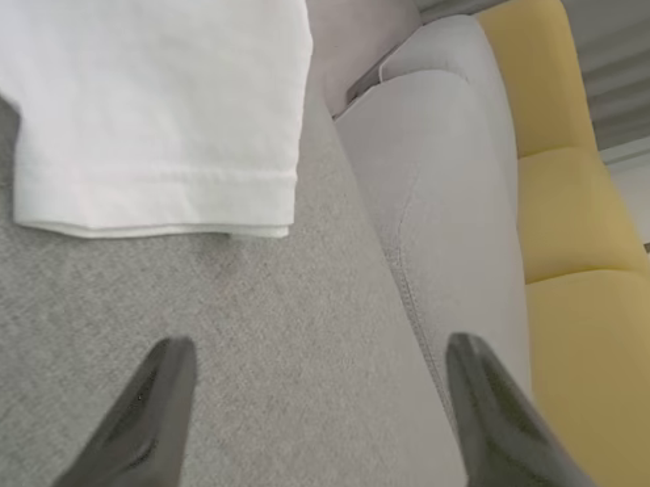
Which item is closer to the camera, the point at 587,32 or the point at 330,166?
the point at 330,166

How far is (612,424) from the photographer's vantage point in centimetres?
112.0

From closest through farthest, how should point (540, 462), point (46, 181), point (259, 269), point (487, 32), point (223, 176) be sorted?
1. point (540, 462)
2. point (46, 181)
3. point (223, 176)
4. point (259, 269)
5. point (487, 32)

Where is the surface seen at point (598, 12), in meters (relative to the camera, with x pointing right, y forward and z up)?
(1.403, 3.417, 1.182)

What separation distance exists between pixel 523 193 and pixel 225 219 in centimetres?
233.3

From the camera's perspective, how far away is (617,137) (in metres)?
3.62

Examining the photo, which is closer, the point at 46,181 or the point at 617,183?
the point at 46,181

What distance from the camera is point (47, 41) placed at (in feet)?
0.53

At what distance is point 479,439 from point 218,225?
13.1 cm

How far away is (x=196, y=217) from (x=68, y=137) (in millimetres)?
47

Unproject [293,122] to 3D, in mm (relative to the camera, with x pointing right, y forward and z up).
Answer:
(-10, 203, 37)

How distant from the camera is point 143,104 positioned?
0.18 meters

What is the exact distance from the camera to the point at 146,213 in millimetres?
176

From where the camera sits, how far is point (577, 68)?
2.82 m

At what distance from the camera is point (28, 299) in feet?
0.45

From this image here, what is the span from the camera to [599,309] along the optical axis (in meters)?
1.50

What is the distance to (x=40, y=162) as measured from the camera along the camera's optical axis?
0.465ft

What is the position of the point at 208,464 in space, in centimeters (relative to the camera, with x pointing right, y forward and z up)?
(-3.3, 17.5, -6.2)

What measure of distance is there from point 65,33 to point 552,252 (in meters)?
1.83

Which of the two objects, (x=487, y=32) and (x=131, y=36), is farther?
(x=487, y=32)

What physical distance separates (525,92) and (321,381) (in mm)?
2739

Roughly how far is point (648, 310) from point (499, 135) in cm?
60.5

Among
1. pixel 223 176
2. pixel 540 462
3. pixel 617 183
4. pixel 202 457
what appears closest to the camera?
pixel 540 462
